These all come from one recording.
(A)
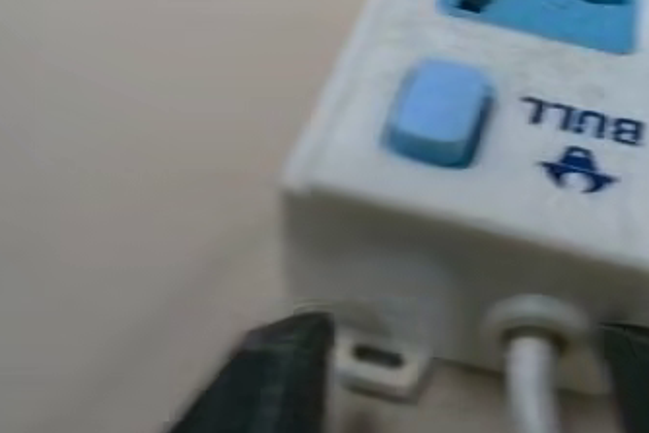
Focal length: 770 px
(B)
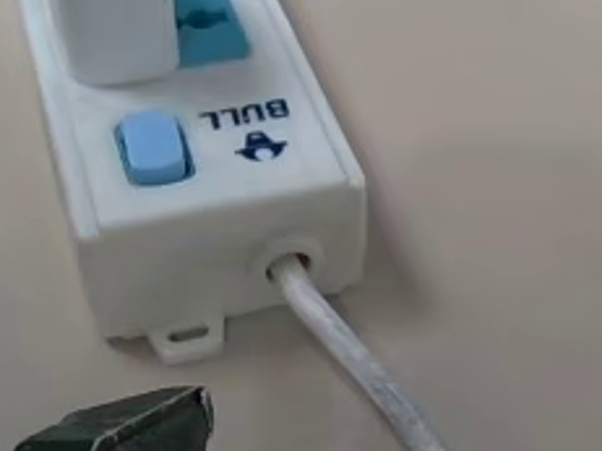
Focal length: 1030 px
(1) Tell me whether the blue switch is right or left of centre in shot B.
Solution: left
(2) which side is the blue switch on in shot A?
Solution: right
